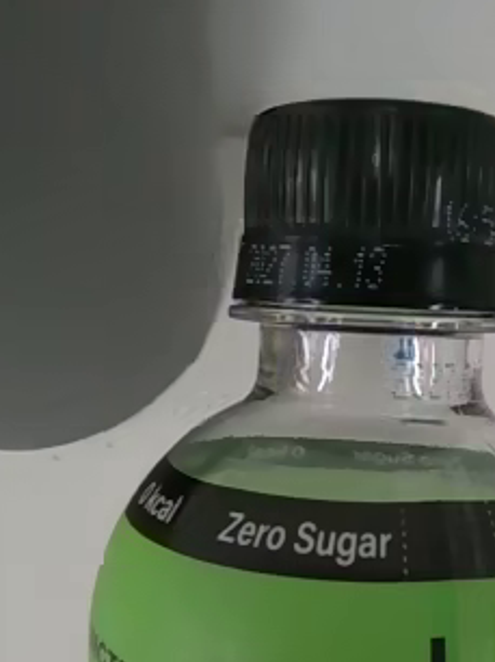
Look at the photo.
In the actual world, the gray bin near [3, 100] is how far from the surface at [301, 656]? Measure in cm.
approx. 14.5 cm
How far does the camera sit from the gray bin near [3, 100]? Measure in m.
approx. 0.188 m
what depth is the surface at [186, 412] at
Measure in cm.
approx. 34.8 cm
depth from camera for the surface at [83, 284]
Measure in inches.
approx. 10.2 in
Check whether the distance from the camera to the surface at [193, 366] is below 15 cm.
nope
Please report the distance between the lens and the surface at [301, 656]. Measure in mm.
approx. 79 mm
